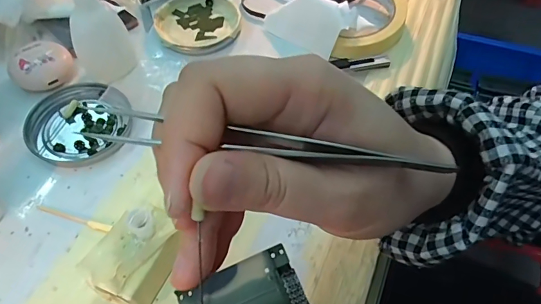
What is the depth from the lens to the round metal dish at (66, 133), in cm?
32.1
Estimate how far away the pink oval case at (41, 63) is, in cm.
34.1
